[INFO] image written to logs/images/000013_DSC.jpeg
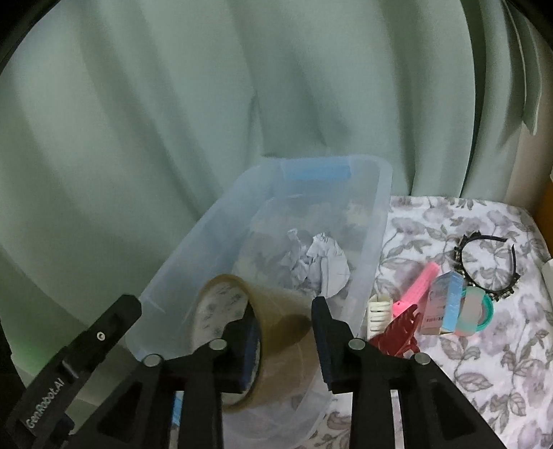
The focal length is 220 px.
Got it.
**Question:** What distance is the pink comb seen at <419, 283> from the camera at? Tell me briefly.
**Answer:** That's 9.7 in.

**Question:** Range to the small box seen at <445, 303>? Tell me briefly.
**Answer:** Approximately 7.3 in.

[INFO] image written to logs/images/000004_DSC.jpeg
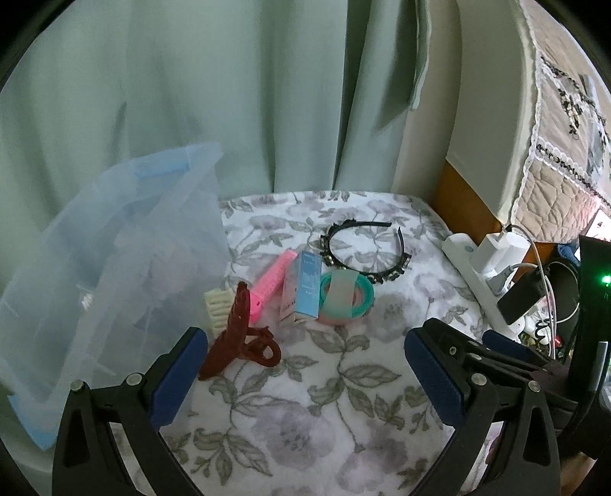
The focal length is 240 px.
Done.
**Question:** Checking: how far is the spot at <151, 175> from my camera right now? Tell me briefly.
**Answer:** 10.1 in from the camera.

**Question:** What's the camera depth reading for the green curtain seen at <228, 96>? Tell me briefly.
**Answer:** Roughly 11.3 in.

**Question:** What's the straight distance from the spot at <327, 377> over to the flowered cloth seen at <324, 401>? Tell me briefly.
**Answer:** I'd say 1.0 in.

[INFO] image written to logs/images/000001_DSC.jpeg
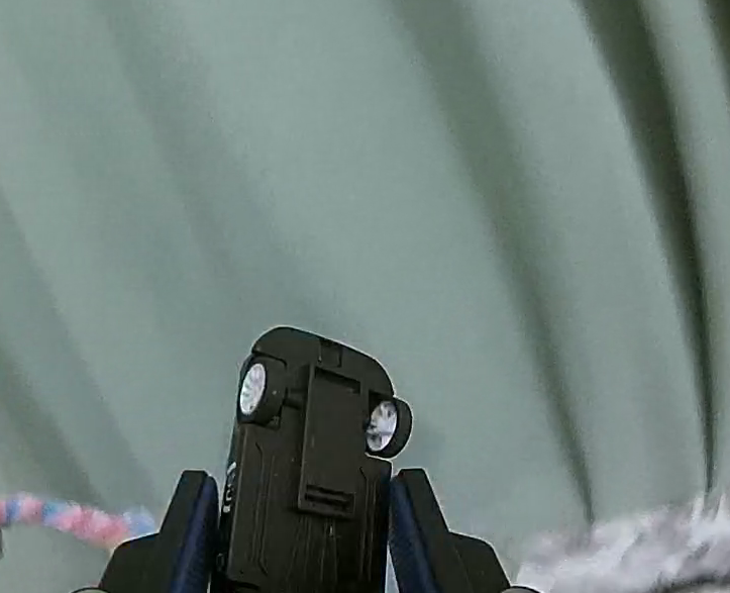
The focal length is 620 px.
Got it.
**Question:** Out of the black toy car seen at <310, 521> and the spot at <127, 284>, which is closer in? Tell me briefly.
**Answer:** Going with the black toy car seen at <310, 521>.

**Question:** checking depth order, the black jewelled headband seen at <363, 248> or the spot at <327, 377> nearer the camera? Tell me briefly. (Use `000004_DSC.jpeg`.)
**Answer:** That would be the spot at <327, 377>.

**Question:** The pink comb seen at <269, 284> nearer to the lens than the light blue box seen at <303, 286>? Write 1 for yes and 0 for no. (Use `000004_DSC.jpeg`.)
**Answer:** 0

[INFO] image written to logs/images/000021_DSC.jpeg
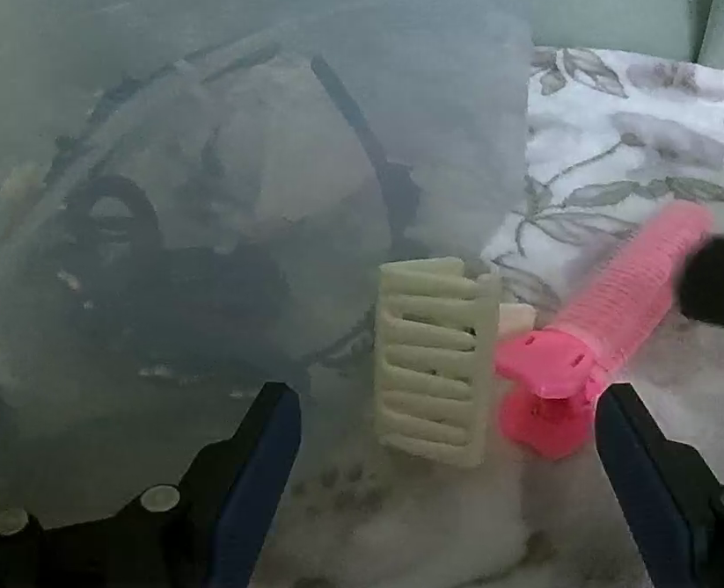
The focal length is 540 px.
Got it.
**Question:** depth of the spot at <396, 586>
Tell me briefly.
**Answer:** Roughly 4.6 in from the viewpoint.

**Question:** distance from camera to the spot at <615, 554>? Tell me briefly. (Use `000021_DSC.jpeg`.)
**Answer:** The spot at <615, 554> sits about 4.3 in away.

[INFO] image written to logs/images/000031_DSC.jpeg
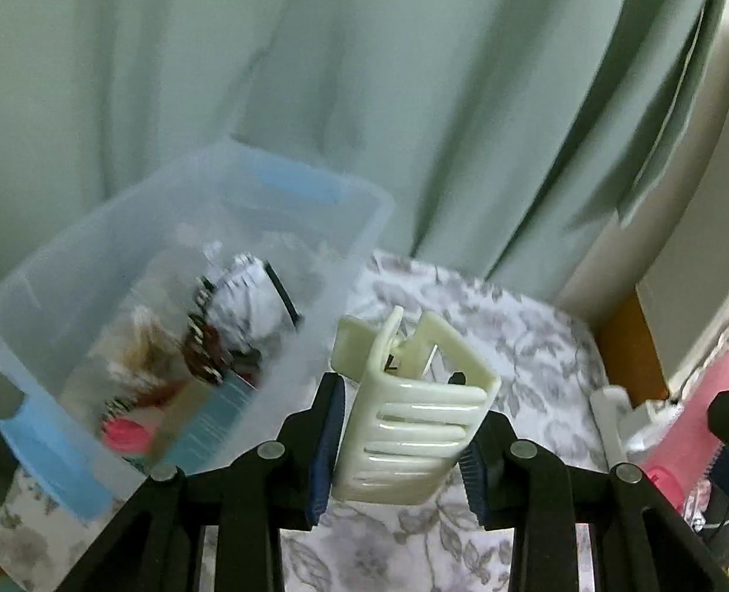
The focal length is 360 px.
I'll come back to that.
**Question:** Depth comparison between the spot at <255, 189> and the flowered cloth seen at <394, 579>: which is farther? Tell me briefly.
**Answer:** The farther one is the spot at <255, 189>.

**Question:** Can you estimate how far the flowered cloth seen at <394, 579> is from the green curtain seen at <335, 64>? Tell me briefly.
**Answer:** I get 18.1 in.

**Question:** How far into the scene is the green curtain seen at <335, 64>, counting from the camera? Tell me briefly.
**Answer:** It's roughly 12.1 in from the lens.

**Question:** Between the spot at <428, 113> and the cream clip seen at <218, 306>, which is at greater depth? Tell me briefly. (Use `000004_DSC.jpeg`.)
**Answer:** The spot at <428, 113> is more distant.

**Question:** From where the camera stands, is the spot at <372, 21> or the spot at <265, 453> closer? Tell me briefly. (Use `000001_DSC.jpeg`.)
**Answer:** It looks like the spot at <265, 453> is nearer.

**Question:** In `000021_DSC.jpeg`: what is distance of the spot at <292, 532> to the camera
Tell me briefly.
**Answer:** Roughly 5.2 in from the viewpoint.

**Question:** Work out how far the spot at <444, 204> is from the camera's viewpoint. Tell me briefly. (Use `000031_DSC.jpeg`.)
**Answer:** Roughly 16.1 in.

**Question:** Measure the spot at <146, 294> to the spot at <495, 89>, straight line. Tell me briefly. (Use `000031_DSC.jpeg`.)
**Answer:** About 16.5 in apart.

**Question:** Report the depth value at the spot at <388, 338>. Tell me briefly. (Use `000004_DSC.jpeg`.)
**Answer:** The camera is 9.5 in from the spot at <388, 338>.

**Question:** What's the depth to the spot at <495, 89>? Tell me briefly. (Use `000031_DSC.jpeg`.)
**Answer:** 12.3 in from the camera.

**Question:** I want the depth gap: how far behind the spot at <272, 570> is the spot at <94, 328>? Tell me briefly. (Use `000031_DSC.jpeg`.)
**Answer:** My estimate is 7.8 in.

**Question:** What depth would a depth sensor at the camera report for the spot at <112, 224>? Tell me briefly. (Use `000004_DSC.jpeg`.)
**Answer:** 10.3 in, roughly.

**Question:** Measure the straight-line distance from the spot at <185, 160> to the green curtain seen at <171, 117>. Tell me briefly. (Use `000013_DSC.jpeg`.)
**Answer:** It comes to 3.6 in.

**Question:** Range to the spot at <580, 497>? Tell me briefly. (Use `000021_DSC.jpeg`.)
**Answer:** About 4.8 in from the camera.

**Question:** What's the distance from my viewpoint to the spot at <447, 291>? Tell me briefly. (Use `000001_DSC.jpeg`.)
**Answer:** 19.0 in.

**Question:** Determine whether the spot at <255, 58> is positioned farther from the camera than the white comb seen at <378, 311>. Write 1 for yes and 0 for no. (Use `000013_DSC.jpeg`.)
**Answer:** 1

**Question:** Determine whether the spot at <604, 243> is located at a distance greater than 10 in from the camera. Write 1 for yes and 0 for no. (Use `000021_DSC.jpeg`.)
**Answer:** 0

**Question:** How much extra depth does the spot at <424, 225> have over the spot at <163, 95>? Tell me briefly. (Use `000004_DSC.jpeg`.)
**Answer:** by 5.6 in

